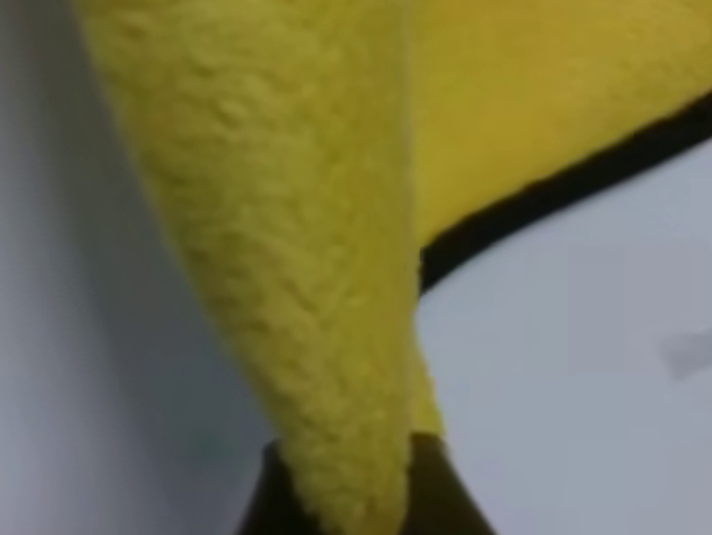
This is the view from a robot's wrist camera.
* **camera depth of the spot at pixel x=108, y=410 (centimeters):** 25.6
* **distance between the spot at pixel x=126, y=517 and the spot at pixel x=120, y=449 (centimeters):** 1.5
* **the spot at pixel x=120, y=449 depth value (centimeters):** 25.9
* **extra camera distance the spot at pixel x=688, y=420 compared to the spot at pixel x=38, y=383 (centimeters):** 4.4
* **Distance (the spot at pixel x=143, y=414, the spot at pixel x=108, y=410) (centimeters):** 0.7
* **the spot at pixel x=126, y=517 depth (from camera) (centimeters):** 26.4
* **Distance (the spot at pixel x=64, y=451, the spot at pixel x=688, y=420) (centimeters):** 14.1
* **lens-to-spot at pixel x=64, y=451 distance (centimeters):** 25.6
